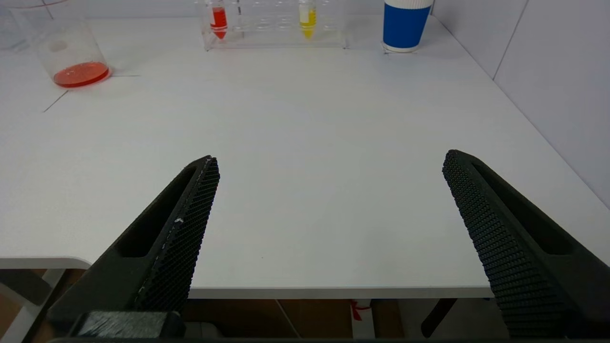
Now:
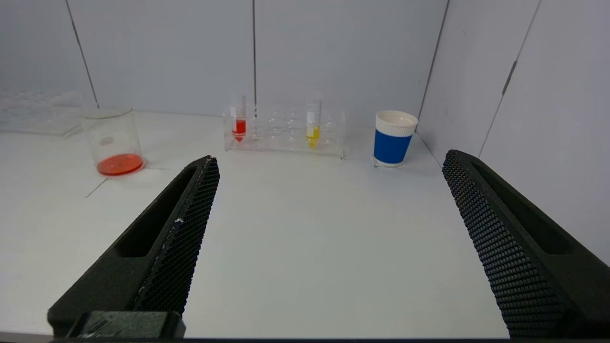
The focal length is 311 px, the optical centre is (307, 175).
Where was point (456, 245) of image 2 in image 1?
[489, 129]
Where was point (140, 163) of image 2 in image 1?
[105, 71]
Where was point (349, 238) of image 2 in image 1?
[358, 131]
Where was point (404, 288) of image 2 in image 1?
[429, 180]
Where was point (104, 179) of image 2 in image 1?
[63, 91]
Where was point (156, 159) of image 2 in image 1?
[124, 66]
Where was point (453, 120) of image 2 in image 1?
out of view
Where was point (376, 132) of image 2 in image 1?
[386, 9]
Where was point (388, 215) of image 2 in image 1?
[404, 103]
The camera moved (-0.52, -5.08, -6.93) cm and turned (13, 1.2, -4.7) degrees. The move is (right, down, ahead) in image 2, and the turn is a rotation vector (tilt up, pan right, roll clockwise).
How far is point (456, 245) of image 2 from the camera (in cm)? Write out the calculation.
Same point in image 1: (489, 129)
Lens distortion: small
Corrected for the turn = (489, 129) rotated by (-13, -1.2, 4.7) degrees = (480, 215)
Shift in y = 215 - 245 = -30 px
Pixels from centre = 215 - 175 = 40 px
Depth = (focal length * move down - pixels from centre * move ahead) / shift = (311 * (-5.08) - 40 * (-6.93)) / (-30) = (-1579.88 - (-277.2)) / (-30) = -1302.68 / (-30) = 43.4 cm
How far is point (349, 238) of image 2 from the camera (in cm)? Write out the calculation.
Same point in image 1: (358, 131)
Lens distortion: small
Corrected for the turn = (358, 131) rotated by (-13, -1.2, 4.7) degrees = (352, 206)
Shift in y = 206 - 238 = -32 px
Pixels from centre = 206 - 175 = 31 px
Depth = (focal length * move down - pixels from centre * move ahead) / shift = (311 * (-5.08) - 31 * (-6.93)) / (-32) = (-1579.88 - (-214.83)) / (-32) = -1365.05 / (-32) = 42.7 cm
